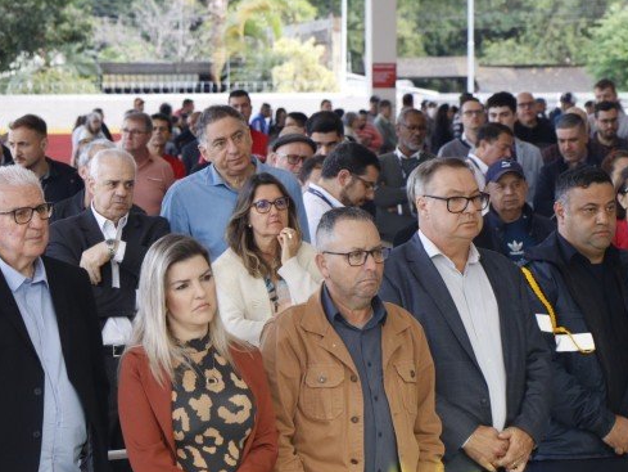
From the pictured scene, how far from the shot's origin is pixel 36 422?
4.92 meters

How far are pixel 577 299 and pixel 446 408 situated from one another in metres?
0.76

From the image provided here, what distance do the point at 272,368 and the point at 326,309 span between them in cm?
29

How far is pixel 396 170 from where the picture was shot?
1148 centimetres

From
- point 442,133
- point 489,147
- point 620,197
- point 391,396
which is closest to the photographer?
point 391,396

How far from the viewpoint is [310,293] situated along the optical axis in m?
6.13

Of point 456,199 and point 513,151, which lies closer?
point 456,199

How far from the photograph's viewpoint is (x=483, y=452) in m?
5.30

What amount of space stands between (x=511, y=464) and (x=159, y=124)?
995cm

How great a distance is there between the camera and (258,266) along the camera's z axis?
6.22 meters

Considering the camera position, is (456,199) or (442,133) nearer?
(456,199)

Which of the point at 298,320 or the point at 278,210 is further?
the point at 278,210

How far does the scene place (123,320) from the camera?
6271mm

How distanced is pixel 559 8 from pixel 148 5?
62.7 ft

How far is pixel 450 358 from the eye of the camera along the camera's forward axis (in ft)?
17.7

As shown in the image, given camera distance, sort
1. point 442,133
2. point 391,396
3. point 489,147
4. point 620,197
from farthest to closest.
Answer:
point 442,133 → point 489,147 → point 620,197 → point 391,396

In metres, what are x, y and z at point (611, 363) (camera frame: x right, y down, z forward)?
(1.15, 0.49, 5.77)

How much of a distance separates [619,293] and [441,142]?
54.0ft

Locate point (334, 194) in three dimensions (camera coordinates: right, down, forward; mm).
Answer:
(106, -214, 7713)

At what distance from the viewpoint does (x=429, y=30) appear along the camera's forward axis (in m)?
64.2

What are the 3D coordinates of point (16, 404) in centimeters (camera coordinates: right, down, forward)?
(-99, 56, 489)

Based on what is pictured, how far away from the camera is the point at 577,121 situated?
11.0 metres

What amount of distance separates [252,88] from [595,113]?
36305 millimetres
